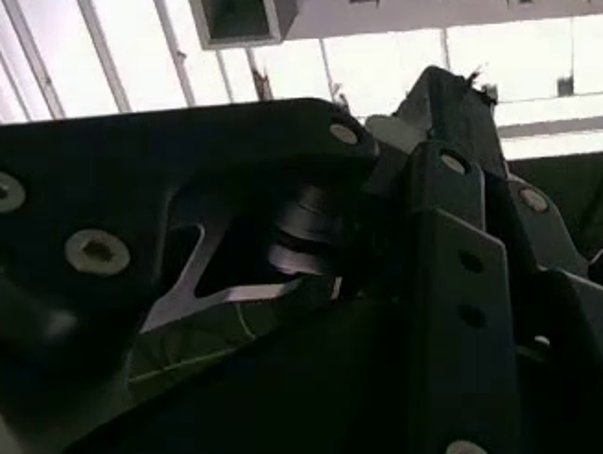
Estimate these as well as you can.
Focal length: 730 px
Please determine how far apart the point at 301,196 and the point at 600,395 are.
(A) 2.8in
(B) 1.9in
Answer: B
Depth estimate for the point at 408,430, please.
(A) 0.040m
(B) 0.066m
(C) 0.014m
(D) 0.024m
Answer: B
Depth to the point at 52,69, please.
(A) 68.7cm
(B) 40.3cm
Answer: B
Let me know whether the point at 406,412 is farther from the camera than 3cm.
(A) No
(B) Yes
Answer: B
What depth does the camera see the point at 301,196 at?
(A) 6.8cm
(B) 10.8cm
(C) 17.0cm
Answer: B
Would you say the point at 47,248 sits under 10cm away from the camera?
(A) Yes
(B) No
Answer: A
